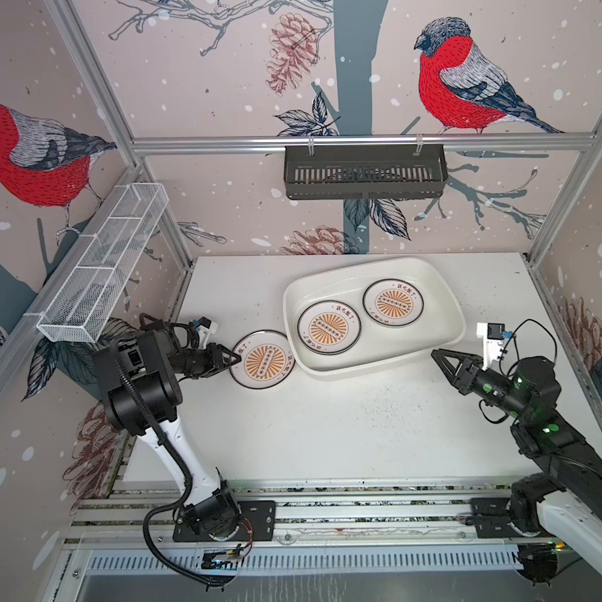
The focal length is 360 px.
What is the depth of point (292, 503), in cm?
78.4
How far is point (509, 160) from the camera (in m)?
1.01
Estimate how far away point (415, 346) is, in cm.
103.3
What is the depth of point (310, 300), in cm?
109.4
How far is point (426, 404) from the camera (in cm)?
91.0
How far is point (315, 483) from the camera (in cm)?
81.3
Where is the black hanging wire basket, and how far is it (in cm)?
(311, 171), 95.4 cm
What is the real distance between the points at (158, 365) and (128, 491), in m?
0.48
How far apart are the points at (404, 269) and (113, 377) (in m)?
0.78
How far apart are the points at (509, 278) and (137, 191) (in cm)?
112.3
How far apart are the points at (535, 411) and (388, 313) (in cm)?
51.1
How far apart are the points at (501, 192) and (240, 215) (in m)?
0.81
